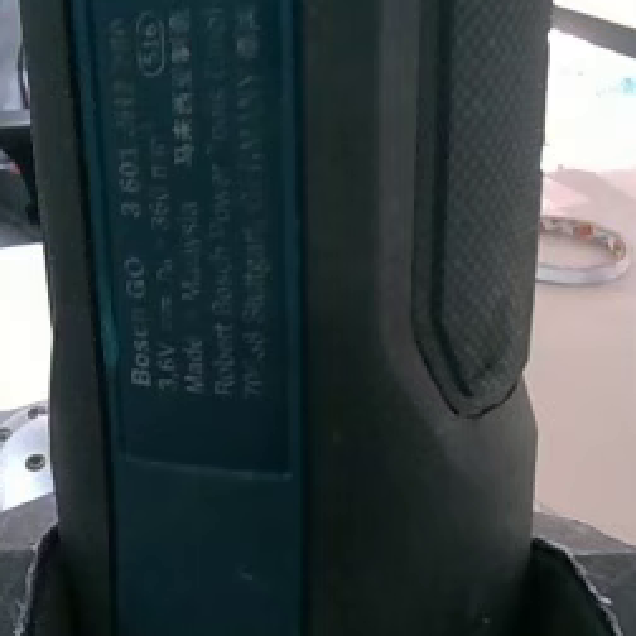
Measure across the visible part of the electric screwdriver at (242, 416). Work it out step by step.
Actual span: about 3.4 cm
Endpoints: (54, 416), (531, 416)
Span in the image = 531 - 54 = 477 px
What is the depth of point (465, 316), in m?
0.064
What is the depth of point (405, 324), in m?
0.062
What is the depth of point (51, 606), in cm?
7.6
